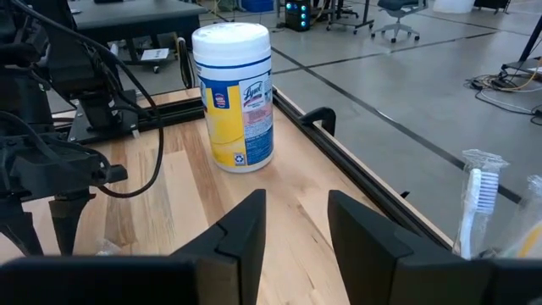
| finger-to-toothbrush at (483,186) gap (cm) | 15.3 |
